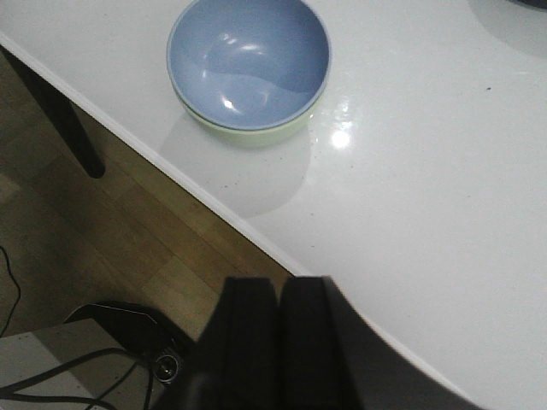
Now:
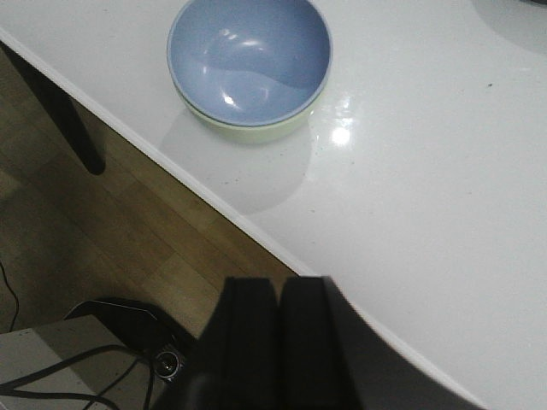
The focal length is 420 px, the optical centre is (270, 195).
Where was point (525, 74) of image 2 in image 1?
[523, 78]
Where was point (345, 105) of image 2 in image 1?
[344, 109]
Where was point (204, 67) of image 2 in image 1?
[204, 71]
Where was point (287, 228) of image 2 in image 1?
[286, 231]
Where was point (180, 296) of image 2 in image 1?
[180, 300]
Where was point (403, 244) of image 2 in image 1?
[402, 247]
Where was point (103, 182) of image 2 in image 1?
[103, 185]
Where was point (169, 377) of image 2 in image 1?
[168, 381]
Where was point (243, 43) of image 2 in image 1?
[242, 48]
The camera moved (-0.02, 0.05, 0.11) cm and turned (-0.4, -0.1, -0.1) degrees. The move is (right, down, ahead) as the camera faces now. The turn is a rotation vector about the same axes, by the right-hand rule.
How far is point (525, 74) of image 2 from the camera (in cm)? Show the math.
Match in image 1: (523, 78)
Lens distortion: small
Without the rotation = (523, 78) rotated by (0.4, 0.1, 0.1) degrees = (525, 75)
Parallax in y = 75 - 74 = 1 px, too small to triangulate
Depth ≈ 42.8 cm
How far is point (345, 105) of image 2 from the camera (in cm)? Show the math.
Match in image 1: (344, 109)
Lens distortion: small
Without the rotation = (344, 109) rotated by (0.4, 0.1, 0.1) degrees = (345, 106)
Parallax in y = 106 - 105 = 1 px, too small to triangulate
Depth ≈ 41.2 cm
